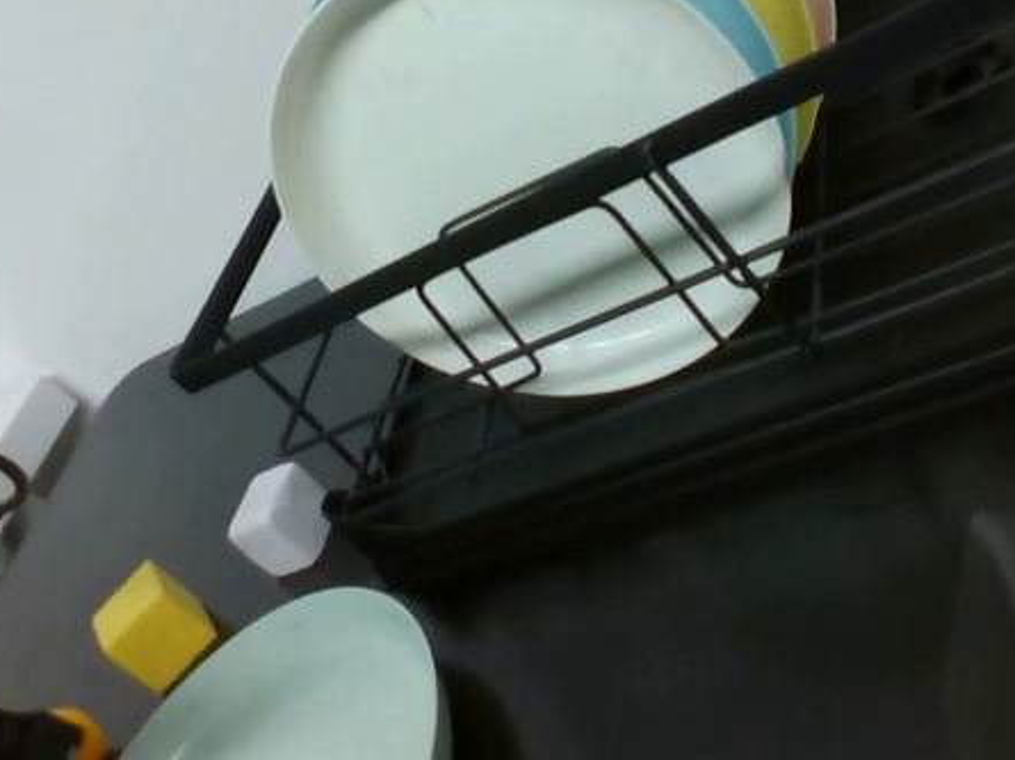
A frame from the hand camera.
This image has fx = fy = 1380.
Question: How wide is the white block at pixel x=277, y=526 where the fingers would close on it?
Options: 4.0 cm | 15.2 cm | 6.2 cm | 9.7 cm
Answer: 4.0 cm

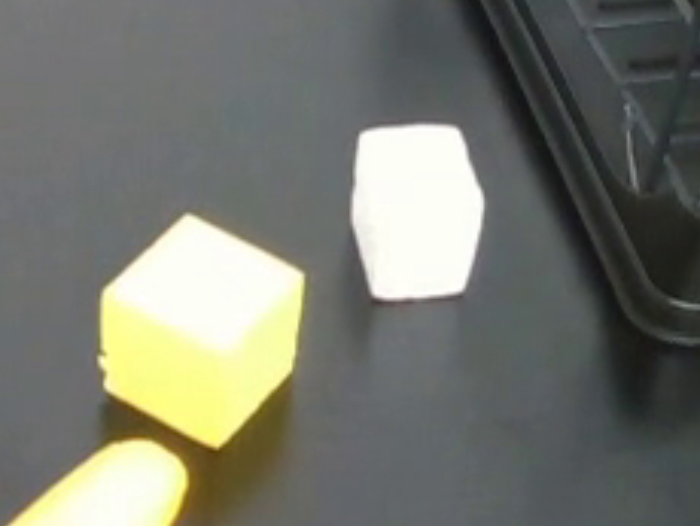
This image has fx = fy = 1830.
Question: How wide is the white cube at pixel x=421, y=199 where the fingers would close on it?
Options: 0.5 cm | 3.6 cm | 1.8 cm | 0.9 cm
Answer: 3.6 cm

